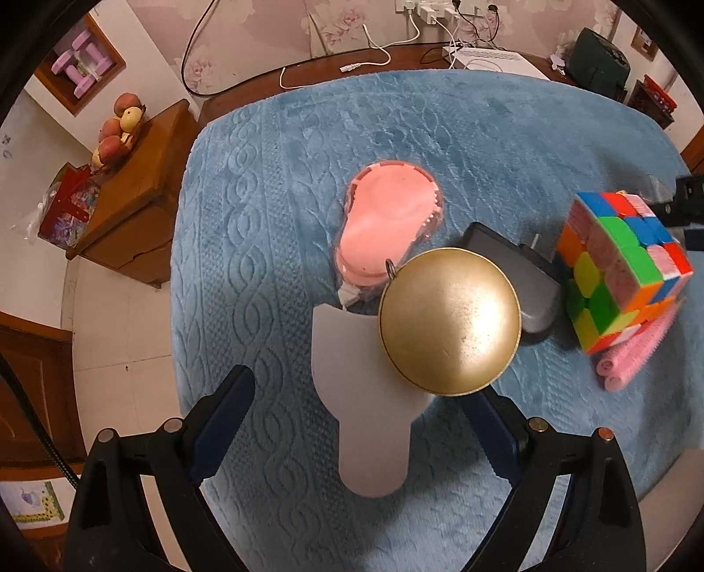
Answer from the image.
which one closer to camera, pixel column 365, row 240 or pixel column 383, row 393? Of pixel column 365, row 240 and pixel column 383, row 393, the lower depth value goes to pixel column 383, row 393.
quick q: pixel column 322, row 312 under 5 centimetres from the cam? No
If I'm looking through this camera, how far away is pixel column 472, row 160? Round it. Looking through the camera, pixel column 472, row 160 is about 14 centimetres away.
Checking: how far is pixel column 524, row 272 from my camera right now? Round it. From the viewpoint of this photo, pixel column 524, row 272 is 10 centimetres away.
